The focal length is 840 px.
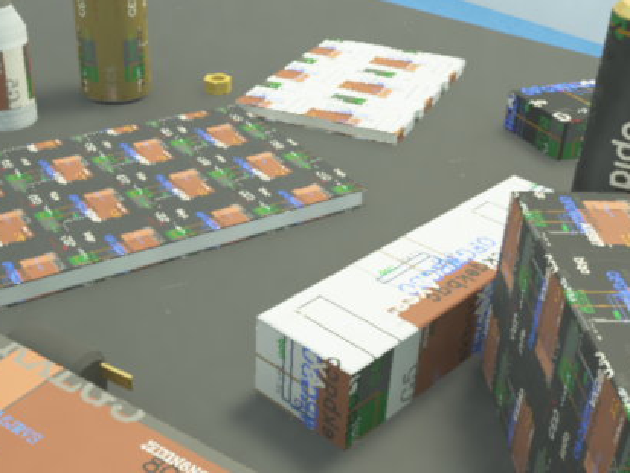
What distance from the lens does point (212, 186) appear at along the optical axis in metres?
0.491

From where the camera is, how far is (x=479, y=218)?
1.356ft

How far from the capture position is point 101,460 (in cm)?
22.1

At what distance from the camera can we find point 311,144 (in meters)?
0.582

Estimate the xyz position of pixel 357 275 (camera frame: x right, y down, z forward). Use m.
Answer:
(0.018, 0.017, 0.363)

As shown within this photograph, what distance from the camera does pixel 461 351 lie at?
0.371 metres

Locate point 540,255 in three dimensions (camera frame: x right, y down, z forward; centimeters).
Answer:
(7.9, 0.7, 29.9)

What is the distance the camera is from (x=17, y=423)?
231mm

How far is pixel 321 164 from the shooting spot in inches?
20.69

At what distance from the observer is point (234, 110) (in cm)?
59.8

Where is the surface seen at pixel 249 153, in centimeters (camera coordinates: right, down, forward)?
(-4.2, -5.3, 53.5)

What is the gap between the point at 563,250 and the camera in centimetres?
29.7
